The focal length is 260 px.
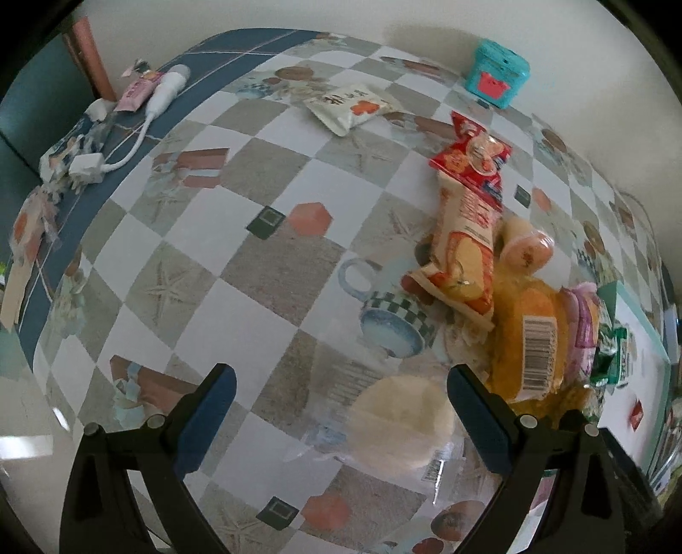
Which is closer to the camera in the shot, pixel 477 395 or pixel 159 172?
pixel 477 395

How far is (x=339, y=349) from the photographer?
6.15 inches

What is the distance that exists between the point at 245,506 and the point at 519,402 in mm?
183

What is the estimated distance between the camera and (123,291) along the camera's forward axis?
156 millimetres

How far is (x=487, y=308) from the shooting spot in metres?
0.143

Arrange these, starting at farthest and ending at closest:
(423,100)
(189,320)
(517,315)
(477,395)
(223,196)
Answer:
(423,100), (223,196), (189,320), (517,315), (477,395)

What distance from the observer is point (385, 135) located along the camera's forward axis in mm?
210

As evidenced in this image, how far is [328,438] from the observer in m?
0.140

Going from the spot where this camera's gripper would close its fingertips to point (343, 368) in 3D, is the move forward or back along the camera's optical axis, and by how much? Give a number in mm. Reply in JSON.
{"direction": "forward", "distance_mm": 23}

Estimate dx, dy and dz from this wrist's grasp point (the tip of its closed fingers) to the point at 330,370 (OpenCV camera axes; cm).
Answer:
(-0.5, 1.2, 2.2)

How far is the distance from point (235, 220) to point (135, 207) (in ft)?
0.374

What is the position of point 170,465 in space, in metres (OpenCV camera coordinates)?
(-0.045, 0.045, 0.047)

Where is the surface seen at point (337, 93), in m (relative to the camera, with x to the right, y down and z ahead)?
(-0.003, -0.196, 0.202)

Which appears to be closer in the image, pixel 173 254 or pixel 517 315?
pixel 517 315

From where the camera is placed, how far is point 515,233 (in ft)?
0.505

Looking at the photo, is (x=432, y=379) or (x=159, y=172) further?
(x=159, y=172)

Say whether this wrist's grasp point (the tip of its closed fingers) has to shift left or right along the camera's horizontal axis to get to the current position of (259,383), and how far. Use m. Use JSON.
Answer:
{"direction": "left", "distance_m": 0.048}

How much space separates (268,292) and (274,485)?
12.6 centimetres

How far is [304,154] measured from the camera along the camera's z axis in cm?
19.8

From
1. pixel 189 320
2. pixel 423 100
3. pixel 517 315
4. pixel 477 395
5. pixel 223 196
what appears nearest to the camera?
pixel 477 395

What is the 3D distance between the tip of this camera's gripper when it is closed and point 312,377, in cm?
3.0

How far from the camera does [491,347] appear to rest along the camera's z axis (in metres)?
0.160

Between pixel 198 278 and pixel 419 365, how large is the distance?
158mm

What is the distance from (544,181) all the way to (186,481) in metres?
0.442

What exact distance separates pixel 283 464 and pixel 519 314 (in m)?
0.172

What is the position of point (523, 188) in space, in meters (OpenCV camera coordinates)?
(0.191, -0.109, 0.207)

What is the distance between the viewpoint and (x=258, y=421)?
14.0 cm
